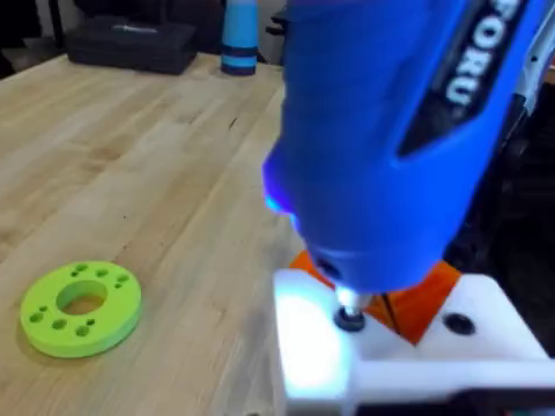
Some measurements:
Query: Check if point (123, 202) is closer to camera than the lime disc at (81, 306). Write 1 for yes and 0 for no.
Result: 0
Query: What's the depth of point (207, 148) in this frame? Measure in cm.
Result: 59.0 centimetres
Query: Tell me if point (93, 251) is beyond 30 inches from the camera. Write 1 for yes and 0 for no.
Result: 0
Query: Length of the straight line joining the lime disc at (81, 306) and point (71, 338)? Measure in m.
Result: 0.047 metres
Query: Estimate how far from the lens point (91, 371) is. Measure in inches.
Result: 11.6 inches
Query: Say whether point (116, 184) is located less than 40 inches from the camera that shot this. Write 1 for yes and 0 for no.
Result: 1
